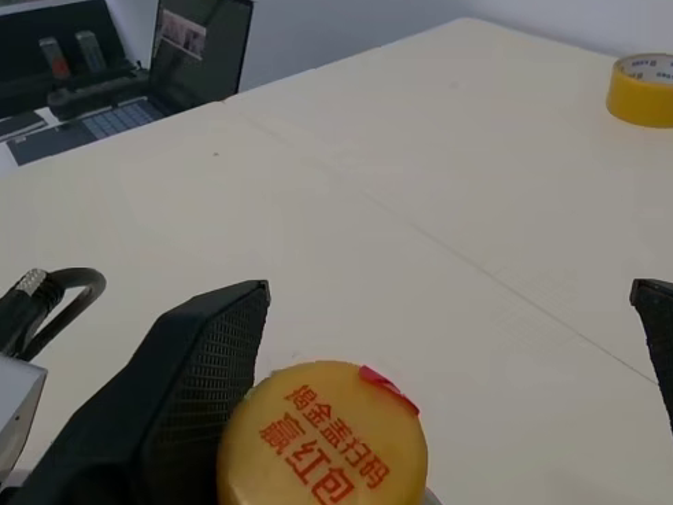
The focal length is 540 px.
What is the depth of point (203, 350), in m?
0.076
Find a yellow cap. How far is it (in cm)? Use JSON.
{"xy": [321, 457], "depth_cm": 7.2}
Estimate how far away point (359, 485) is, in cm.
7.0
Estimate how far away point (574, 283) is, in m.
0.328
